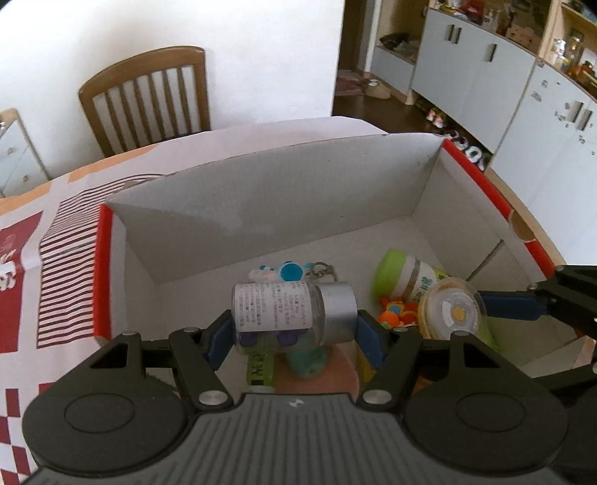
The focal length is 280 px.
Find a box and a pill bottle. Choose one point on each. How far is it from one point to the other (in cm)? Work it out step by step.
Box: at (179, 238), depth ≈ 19.9 cm
Pill bottle: at (284, 315), depth ≈ 13.6 cm
Difference across the image ≈ 9.2 cm
Depth difference = 19.9 - 13.6 = 6.3 cm
Straight-line distance = √(difference across the image² + depth difference²) = √(9.2² + 6.3²) = 11.2 cm
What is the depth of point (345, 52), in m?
2.25
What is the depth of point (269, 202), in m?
0.21
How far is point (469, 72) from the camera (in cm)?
136.2
